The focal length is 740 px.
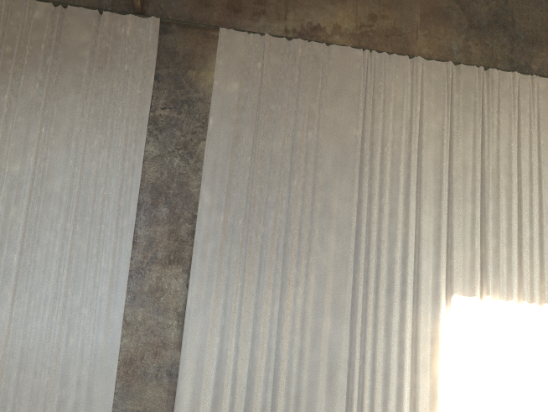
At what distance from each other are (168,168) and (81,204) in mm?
1471

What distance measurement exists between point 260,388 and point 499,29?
26.0 ft

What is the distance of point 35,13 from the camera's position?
12660 millimetres

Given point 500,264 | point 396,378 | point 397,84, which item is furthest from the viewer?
point 397,84

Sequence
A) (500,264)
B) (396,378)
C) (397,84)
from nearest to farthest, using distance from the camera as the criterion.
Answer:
(396,378), (500,264), (397,84)

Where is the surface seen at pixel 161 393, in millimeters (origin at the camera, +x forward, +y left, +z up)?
(10797, 1680, -2770)

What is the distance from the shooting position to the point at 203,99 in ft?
41.5

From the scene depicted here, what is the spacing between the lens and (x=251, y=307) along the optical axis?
37.1 ft

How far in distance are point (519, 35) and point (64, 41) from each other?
799cm

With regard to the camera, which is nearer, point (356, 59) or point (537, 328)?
point (537, 328)

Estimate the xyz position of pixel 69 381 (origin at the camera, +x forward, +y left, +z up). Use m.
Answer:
(10.54, 2.95, -2.52)

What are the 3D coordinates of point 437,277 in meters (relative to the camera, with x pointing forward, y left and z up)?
(11.74, -2.65, -1.14)

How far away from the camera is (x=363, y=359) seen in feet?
36.5

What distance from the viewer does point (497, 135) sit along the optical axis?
1285 cm

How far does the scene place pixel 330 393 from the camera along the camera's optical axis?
10889 mm

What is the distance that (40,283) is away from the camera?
11.0 m

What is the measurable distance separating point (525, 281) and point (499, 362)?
148 cm

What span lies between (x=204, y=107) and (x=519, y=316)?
6217 mm

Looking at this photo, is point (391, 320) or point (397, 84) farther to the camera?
point (397, 84)

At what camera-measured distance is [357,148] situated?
1243 cm

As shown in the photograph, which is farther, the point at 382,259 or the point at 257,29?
the point at 257,29

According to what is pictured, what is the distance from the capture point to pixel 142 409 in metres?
10.7

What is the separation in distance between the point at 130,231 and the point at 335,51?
4.71 meters
